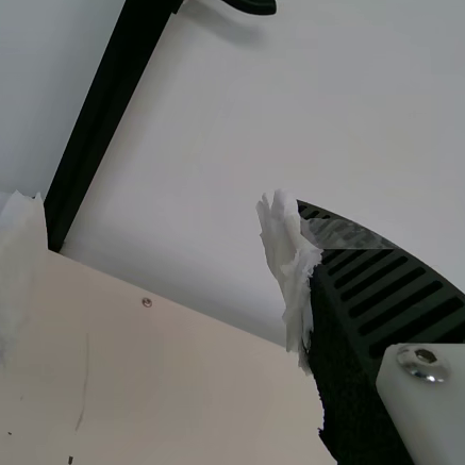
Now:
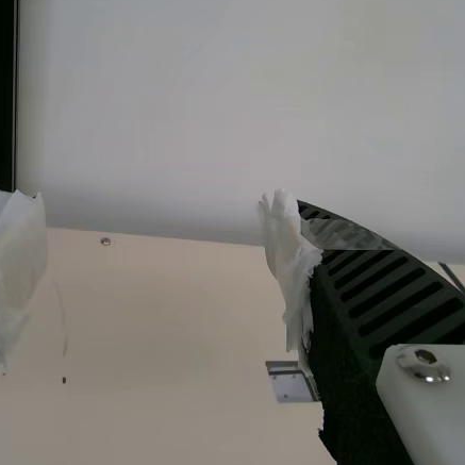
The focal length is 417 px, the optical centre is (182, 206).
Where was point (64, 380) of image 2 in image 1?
[69, 457]
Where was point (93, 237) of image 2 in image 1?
[135, 294]
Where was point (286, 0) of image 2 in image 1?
[413, 125]
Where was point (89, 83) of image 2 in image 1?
[188, 143]
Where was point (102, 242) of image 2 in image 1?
[144, 302]
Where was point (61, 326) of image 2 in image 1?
[80, 389]
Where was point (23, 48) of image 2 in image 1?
[138, 91]
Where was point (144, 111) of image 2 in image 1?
[230, 185]
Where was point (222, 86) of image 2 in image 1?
[317, 186]
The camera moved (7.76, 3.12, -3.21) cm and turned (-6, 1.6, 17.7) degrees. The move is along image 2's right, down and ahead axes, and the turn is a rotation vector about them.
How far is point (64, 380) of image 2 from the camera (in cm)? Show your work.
Match in image 1: (69, 457)
Lens distortion: small
Corrected for the turn = (69, 457) rotated by (6, -1.6, -17.7) degrees = (135, 425)
Shift in x = 135 - 64 = 71 px
Pixels from centre = 135 - 182 = -47 px
Depth = (focal length * move right - pixels from centre * move ahead) / shift = (417 * 7.76 - (-47) * (-3.21)) / 71 = (3235.92 - 150.87) / 71 = 3085.05 / 71 = 43.5 cm
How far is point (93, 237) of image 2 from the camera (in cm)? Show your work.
Match in image 1: (135, 294)
Lens distortion: small
Corrected for the turn = (135, 294) rotated by (6, -1.6, -17.7) degrees = (146, 262)
Shift in x = 146 - 93 = 53 px
Pixels from centre = 146 - 182 = -36 px
Depth = (focal length * move right - pixels from centre * move ahead) / shift = (417 * 7.76 - (-36) * (-3.21)) / 53 = (3235.92 - 115.56) / 53 = 3120.36 / 53 = 58.9 cm
